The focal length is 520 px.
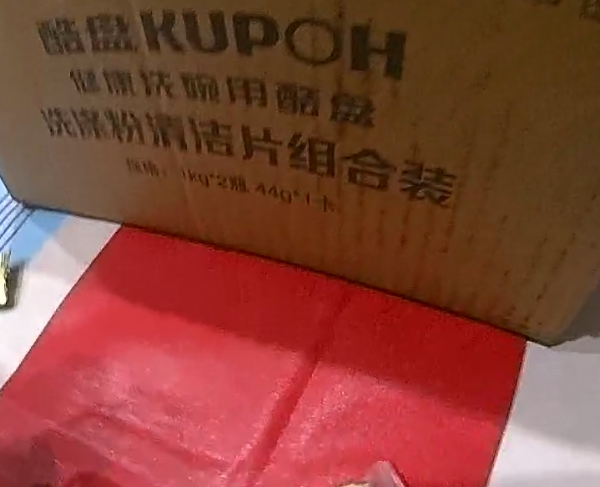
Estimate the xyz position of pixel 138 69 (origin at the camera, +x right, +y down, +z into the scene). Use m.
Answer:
(-0.043, -0.050, 0.131)

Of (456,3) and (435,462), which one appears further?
(435,462)

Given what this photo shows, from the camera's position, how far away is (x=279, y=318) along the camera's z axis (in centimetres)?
16.5

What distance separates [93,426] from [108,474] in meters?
0.017

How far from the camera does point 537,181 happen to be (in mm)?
111

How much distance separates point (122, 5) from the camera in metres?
0.115

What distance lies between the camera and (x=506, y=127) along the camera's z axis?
0.344ft

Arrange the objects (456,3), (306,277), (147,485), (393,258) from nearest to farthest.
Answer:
1. (456,3)
2. (147,485)
3. (393,258)
4. (306,277)

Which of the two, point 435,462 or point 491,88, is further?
point 435,462

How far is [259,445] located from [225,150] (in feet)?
0.278

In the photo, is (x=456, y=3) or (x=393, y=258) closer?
(x=456, y=3)

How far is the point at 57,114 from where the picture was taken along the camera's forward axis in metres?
0.156

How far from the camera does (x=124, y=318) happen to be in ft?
0.554

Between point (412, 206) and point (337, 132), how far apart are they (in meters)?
0.028

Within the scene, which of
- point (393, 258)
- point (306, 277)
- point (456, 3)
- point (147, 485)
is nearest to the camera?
point (456, 3)

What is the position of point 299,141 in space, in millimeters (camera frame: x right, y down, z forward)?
(0, -27, 132)

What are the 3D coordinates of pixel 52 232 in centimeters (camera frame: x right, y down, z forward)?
(-10.4, -1.0, 20.2)

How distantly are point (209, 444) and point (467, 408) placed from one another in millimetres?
77

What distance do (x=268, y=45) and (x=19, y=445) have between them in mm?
137

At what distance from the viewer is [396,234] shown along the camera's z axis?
0.145m

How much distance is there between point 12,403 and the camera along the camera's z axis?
0.148 m

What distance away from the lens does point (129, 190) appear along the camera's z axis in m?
0.177

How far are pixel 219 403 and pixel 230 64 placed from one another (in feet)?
0.312
